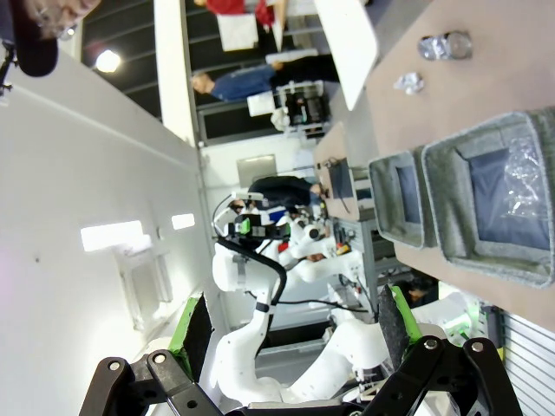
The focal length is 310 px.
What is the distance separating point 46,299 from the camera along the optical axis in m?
1.526

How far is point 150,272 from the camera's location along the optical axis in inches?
123.41

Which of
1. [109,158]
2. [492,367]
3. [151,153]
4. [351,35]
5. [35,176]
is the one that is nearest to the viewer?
[492,367]

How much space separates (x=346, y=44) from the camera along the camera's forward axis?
1389mm

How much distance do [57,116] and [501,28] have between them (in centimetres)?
254.9

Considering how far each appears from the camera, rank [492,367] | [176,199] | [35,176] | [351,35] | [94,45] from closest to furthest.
[492,367]
[351,35]
[35,176]
[176,199]
[94,45]

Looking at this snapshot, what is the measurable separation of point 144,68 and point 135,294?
4753mm

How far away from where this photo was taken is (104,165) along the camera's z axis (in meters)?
2.573

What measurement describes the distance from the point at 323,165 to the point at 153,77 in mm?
4700

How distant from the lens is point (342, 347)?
2.641 ft

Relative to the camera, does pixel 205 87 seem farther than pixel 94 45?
No

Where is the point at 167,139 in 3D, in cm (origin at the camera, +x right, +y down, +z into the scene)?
(-157.4, -111.1, 438.1)

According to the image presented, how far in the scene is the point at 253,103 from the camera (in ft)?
17.347

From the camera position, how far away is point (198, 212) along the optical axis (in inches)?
213.06

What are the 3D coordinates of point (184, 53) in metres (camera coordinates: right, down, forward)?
(-1.822, -3.245, 5.596)

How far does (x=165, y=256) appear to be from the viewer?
142.69 inches

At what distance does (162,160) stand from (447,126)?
13.194 ft

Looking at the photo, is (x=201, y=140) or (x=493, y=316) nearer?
(x=493, y=316)

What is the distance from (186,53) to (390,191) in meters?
6.216

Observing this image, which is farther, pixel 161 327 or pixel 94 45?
pixel 94 45

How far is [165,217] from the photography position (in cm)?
389.7

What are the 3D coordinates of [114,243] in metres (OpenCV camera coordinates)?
(-1.400, 0.241, 2.511)

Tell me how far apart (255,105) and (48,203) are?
4.168 m
